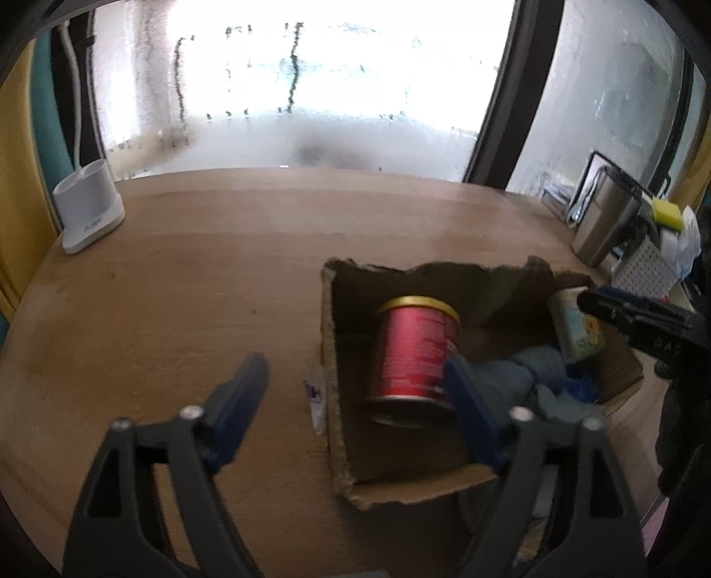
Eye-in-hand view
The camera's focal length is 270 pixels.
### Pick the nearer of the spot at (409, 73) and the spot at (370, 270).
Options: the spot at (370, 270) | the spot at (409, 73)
the spot at (370, 270)

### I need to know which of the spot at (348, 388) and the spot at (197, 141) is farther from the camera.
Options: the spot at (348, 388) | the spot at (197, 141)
the spot at (197, 141)

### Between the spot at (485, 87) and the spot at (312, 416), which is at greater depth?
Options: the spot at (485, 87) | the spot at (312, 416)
the spot at (485, 87)

